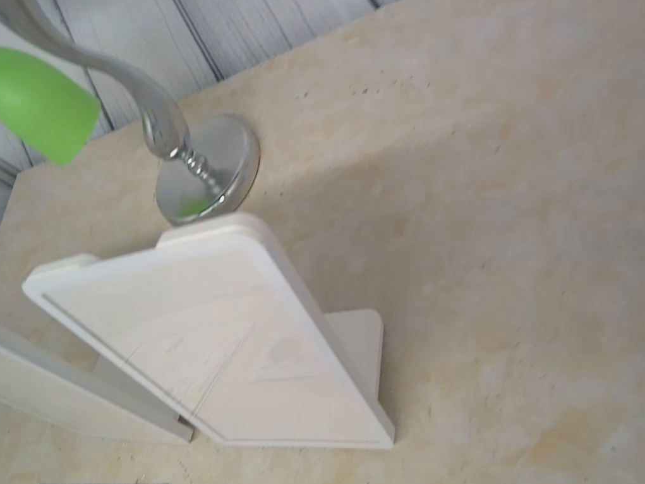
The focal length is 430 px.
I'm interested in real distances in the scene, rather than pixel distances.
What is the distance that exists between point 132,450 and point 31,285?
26.1 cm

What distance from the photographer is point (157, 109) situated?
45.2 cm

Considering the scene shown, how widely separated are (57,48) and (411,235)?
0.34 m

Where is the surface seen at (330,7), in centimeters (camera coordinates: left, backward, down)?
(-0.7, -54.7, -25.7)

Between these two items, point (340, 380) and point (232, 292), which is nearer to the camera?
point (232, 292)

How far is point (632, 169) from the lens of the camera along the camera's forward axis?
323 mm

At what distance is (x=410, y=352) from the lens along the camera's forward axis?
1.091 ft

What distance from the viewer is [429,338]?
1.088 ft

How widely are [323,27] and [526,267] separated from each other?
1.281 ft

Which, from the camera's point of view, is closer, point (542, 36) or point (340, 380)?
point (340, 380)

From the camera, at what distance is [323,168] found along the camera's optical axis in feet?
1.50

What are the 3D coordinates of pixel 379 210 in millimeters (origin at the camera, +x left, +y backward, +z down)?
(-52, -405, -25)

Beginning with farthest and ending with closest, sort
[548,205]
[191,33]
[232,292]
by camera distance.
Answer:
[191,33], [548,205], [232,292]

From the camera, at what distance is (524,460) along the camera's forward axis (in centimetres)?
26.9

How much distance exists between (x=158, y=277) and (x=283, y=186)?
28.3cm

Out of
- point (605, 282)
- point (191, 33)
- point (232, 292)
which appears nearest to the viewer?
point (232, 292)

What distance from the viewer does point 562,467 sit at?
259 mm

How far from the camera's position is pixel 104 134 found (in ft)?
2.37

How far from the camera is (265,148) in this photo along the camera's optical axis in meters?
0.51

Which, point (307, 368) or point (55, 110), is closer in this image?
point (307, 368)

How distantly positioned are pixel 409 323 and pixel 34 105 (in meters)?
0.41

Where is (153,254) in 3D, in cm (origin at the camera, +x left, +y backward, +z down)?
(7.8, -19.3, 0.6)

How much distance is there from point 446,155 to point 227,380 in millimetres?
266
